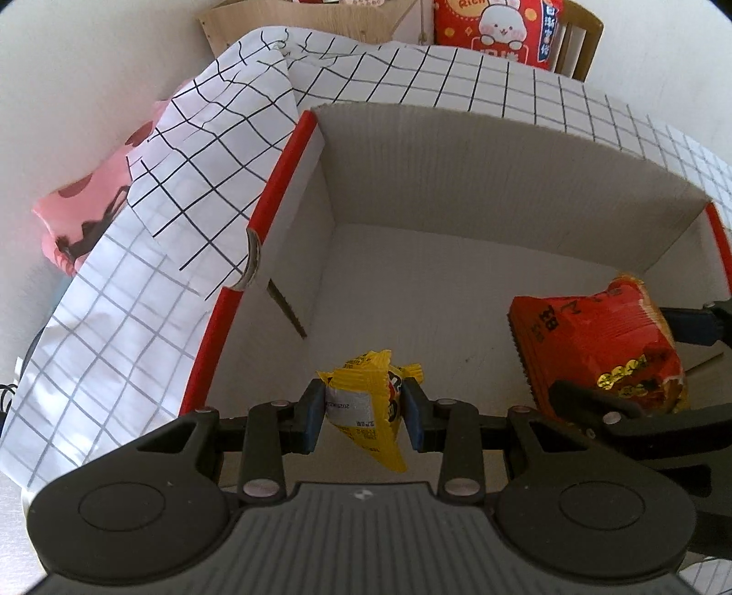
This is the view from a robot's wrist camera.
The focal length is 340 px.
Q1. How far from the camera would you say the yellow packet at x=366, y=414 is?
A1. Roughly 13.4 centimeters from the viewpoint.

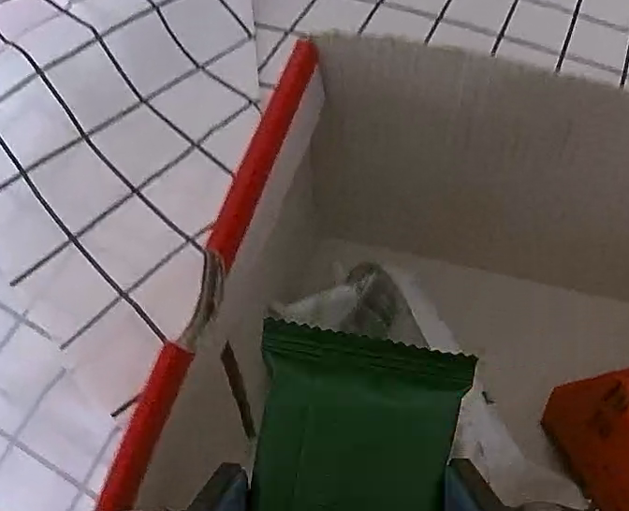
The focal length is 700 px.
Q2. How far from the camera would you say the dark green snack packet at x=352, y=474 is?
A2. Roughly 13.1 centimeters from the viewpoint.

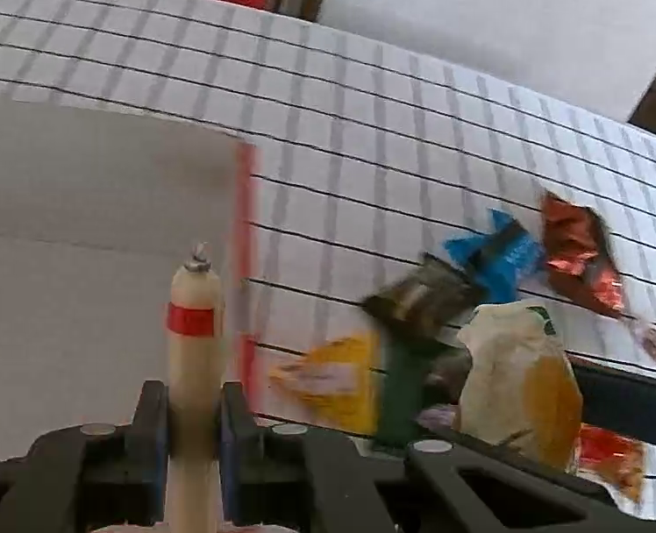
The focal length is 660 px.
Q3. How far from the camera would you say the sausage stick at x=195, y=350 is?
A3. Roughly 12.1 centimeters from the viewpoint.

